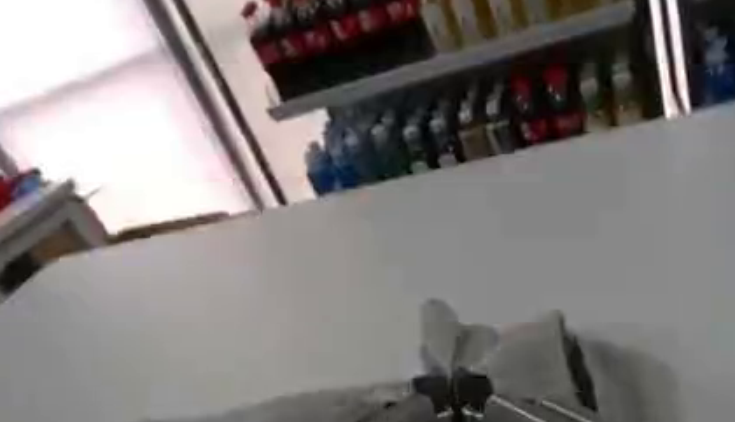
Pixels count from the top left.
In the comparison between the surface at (198, 387) and the surface at (44, 188), the closer to the camera is the surface at (198, 387).
In the comparison between the surface at (186, 195) and the surface at (27, 186), the closer to the camera is the surface at (27, 186).
In the comparison between the surface at (363, 211) and the surface at (597, 35), the closer to the camera is the surface at (363, 211).
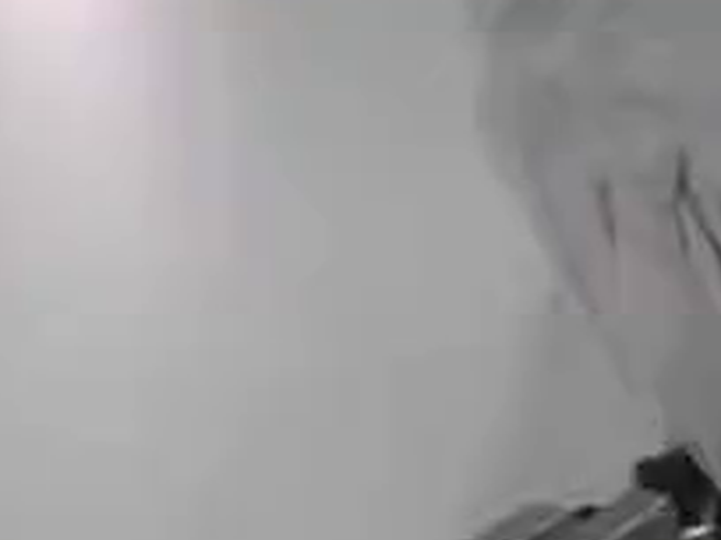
In the comparison between the surface at (652, 404) and the surface at (196, 330), the closer to the camera is the surface at (652, 404).
In the comparison between the surface at (538, 40) and the surface at (220, 312), the closer to the camera is the surface at (220, 312).
In the comparison between the surface at (12, 114) and the surface at (97, 534), the closer to the camera is the surface at (97, 534).
